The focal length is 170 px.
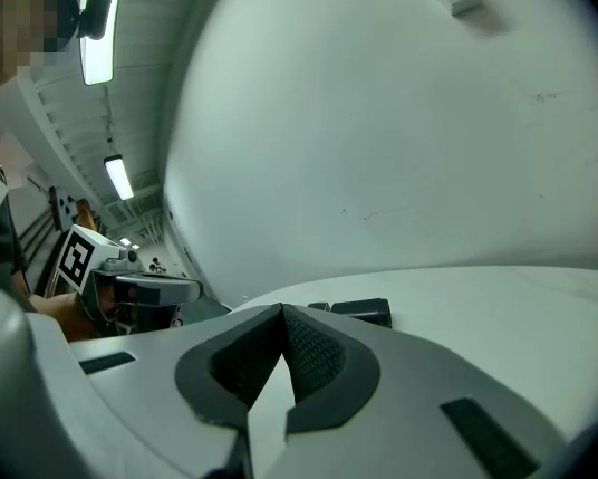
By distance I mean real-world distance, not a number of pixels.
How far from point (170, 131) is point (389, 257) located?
2036mm

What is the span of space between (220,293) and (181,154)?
1823mm

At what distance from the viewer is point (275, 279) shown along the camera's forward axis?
0.968 metres

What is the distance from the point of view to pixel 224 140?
71.4 cm

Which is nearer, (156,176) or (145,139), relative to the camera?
(145,139)

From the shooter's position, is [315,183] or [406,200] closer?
[406,200]

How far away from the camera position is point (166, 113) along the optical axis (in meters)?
1.107

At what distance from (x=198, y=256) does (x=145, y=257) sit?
12.243 ft

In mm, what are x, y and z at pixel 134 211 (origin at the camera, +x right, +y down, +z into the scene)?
(-3568, -538, 2672)

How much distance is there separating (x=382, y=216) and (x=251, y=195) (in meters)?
0.579

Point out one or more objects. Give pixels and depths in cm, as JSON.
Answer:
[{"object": "hair dryer", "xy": [363, 307], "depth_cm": 31.6}]

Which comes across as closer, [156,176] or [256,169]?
[256,169]

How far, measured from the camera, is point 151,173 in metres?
2.169

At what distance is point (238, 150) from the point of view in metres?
0.682

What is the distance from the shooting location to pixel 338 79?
32.2 cm

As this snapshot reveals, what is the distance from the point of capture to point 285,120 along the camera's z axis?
1.553ft

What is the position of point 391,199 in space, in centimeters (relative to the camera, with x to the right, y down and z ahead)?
(23.8, -10.0, 40.0)

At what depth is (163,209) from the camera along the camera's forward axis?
315.9cm
